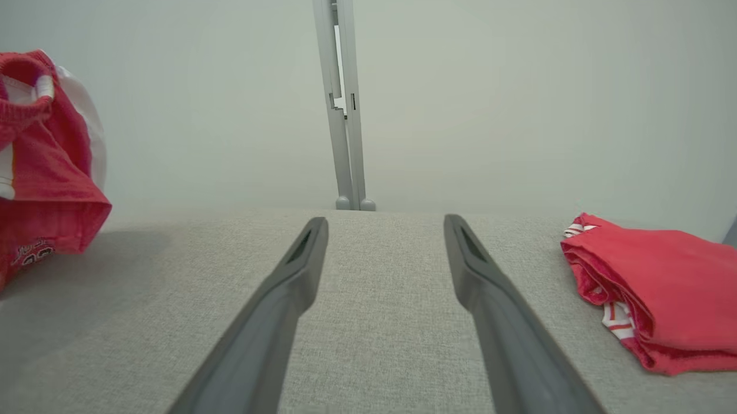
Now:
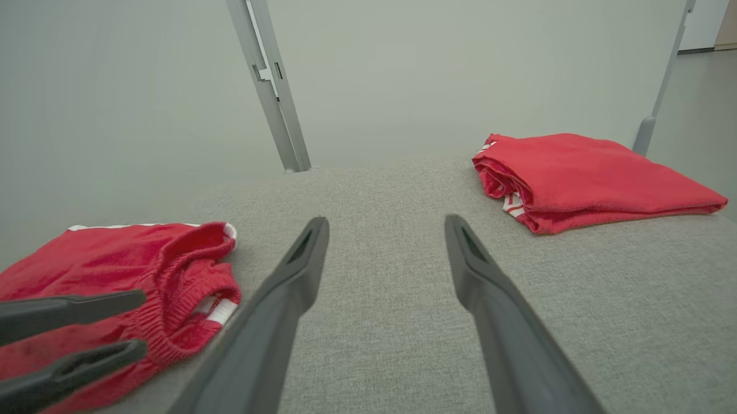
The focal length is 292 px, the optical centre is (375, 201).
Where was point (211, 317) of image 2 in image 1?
hidden
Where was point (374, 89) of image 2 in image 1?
[446, 133]
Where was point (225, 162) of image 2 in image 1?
[284, 180]
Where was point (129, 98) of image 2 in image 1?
[210, 108]
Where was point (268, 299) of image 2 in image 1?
on the gripper
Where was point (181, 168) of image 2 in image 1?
[242, 179]
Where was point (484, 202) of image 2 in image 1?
[577, 305]
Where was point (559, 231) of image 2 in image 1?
[678, 372]
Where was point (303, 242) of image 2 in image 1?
on the gripper
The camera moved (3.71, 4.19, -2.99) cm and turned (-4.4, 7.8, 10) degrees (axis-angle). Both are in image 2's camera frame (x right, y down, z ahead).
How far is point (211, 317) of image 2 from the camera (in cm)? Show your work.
Match in image 1: hidden, so can't triangulate
Depth by eye ≈ 22.1 cm
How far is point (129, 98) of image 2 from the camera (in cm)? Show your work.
Match in image 1: (210, 108)
Lens distortion: too large to triangulate
Depth by eye ≈ 67.5 cm
